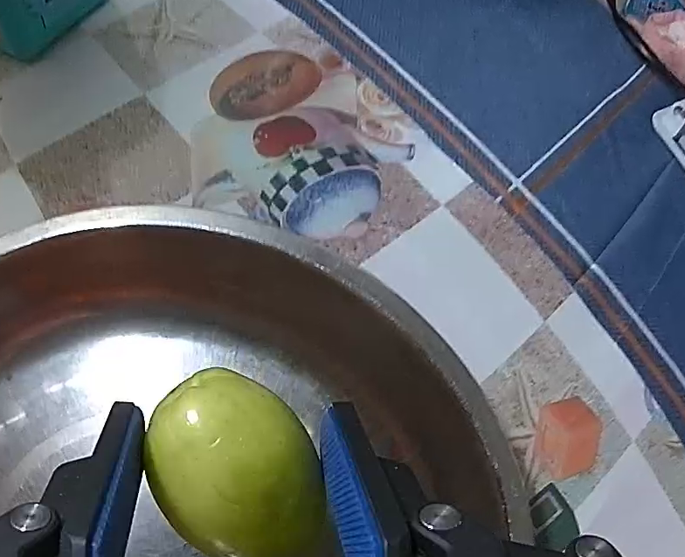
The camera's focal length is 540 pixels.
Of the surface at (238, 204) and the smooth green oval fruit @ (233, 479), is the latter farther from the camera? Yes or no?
no

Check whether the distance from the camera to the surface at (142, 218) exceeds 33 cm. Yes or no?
no

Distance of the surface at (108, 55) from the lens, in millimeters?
230 mm

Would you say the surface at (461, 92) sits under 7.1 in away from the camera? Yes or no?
no

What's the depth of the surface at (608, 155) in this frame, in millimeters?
242 mm

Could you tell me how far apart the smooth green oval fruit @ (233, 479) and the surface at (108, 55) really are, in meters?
0.220 m

